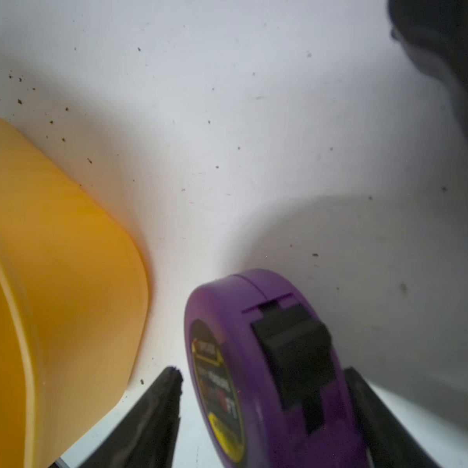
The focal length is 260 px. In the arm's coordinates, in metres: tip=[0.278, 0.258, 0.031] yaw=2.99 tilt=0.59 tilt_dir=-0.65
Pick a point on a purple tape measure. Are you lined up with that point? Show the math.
Purple tape measure: pixel (268, 379)
Spot straight below the gripper: (254, 382)
Error right in the picture ≈ 0.015 m
Error up in the picture ≈ 0.021 m
Picture right, in the arm's axes = (cos(yaw), sin(yaw)) = (cos(2.99), sin(2.99)) = (-0.989, 0.151)
Picture up, in the arm's axes = (-sin(yaw), cos(yaw)) = (-0.151, -0.989)
Move = error right * picture right + error up * picture up = 0.015 * (-0.989, 0.151) + 0.021 * (-0.151, -0.989) = (-0.018, -0.019) m
New position = tip + move = (0.278, 0.258) + (-0.018, -0.019) = (0.260, 0.239) m
Distance to move = sqrt((-0.018)^2 + (-0.019)^2) = 0.026 m
Lined up (within 0.02 m)? 0.026 >= 0.02, so no
